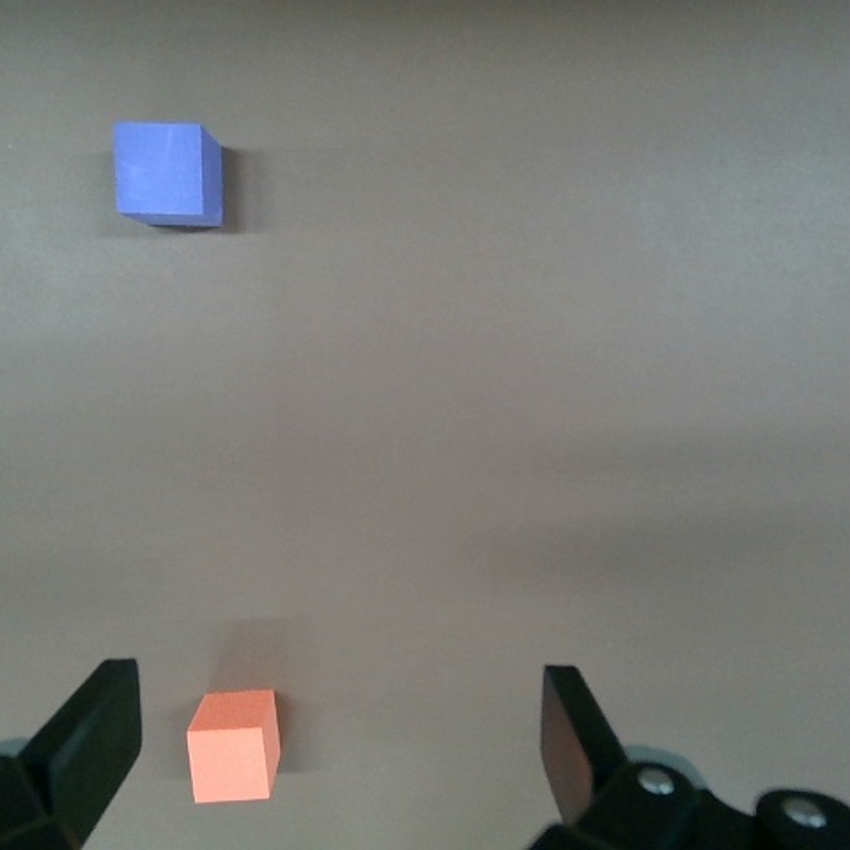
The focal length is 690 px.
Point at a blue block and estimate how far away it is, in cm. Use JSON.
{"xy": [169, 163], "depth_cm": 46.7}
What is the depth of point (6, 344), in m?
0.542
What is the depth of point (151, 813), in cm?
61.3
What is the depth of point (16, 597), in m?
0.576
